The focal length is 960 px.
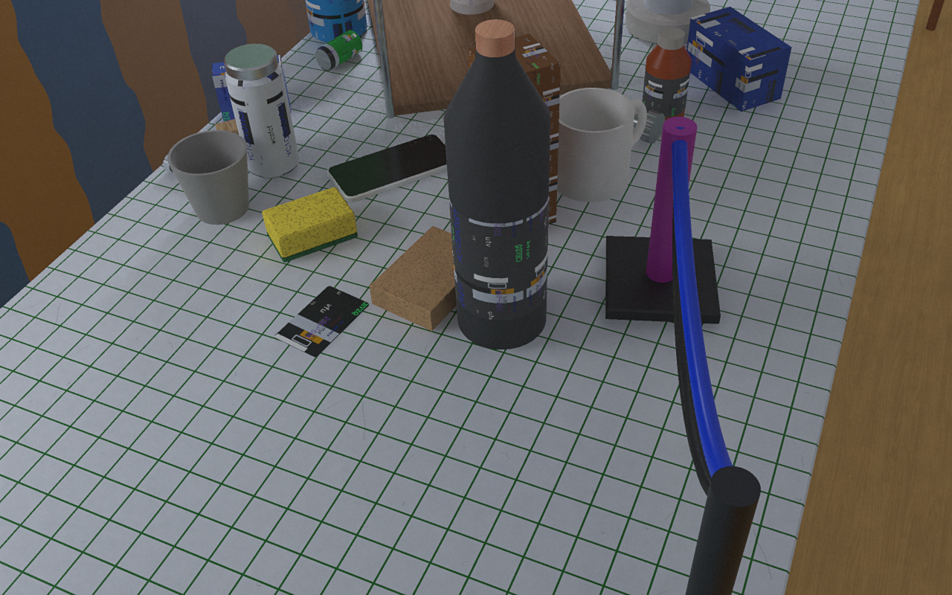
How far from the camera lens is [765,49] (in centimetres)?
116.2

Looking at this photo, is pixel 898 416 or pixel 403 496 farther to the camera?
pixel 898 416

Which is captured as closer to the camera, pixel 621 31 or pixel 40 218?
pixel 621 31

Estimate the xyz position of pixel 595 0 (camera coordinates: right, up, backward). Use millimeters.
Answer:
(178, 442, -1427)

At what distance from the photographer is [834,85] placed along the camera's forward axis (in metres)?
1.23

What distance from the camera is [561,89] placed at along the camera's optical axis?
1236 millimetres

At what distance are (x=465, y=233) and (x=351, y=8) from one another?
62.5 cm

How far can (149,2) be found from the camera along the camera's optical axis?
148.0 cm

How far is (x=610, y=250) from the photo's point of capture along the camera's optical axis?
0.99 m

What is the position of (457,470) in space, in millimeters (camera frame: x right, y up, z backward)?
(-16, -147, -816)

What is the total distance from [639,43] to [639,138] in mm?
244

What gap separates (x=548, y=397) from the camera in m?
0.87

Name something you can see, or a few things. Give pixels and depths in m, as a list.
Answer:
- bottle (667, 74): 1.129 m
- cup (216, 187): 1.027 m

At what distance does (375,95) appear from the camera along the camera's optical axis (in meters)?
1.26

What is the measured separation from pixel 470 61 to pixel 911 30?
2.402 ft

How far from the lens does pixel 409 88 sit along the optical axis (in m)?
1.24

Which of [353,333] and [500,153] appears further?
[353,333]

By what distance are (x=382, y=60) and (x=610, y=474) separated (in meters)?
0.60
